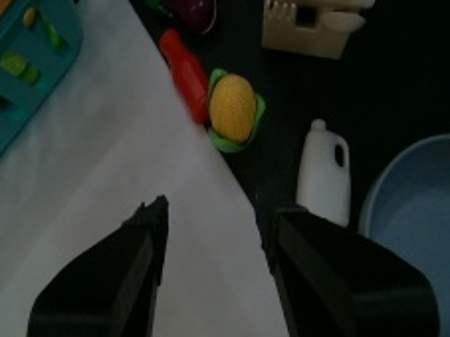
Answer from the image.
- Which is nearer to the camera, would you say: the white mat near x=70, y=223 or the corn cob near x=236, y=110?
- The corn cob
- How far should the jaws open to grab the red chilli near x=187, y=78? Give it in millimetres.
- Around 25 millimetres
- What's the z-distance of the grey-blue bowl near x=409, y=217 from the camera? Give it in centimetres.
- Around 23.4 centimetres
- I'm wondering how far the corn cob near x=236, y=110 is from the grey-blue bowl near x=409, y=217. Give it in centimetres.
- Around 14.8 centimetres
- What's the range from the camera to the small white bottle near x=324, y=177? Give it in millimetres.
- Around 223 millimetres
